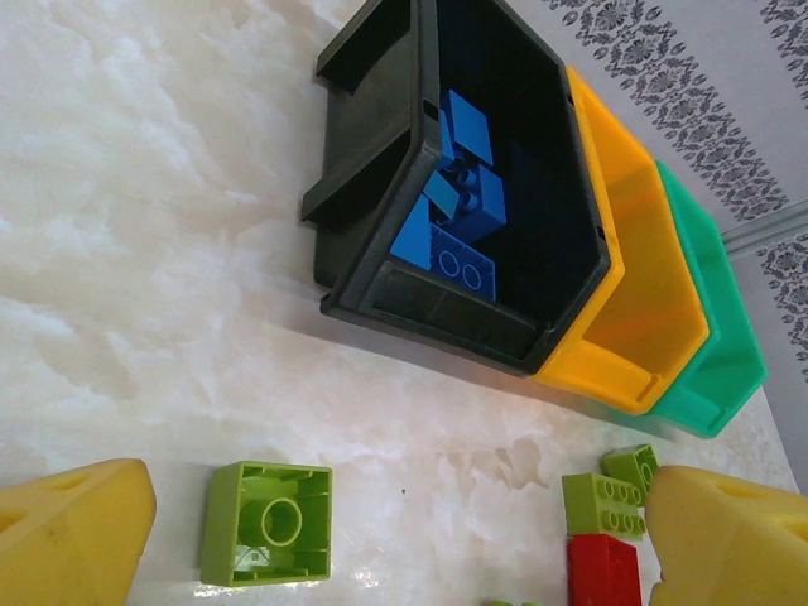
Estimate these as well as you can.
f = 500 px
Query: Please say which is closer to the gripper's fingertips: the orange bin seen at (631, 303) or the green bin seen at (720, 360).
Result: the orange bin
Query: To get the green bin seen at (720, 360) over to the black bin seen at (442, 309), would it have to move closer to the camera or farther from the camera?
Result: closer
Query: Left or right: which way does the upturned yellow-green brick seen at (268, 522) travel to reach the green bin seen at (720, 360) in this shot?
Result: right
